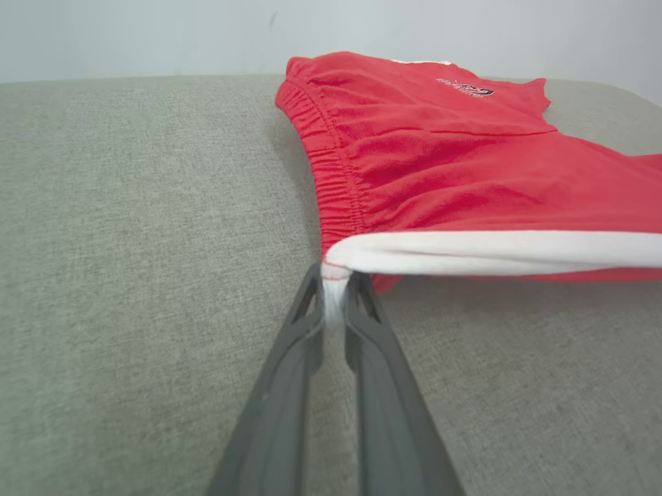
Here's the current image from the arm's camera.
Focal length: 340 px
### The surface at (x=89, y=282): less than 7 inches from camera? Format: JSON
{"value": true}

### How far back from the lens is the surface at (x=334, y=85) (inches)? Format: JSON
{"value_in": 7.0}

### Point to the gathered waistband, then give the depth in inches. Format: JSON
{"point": [338, 186], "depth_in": 5.6}

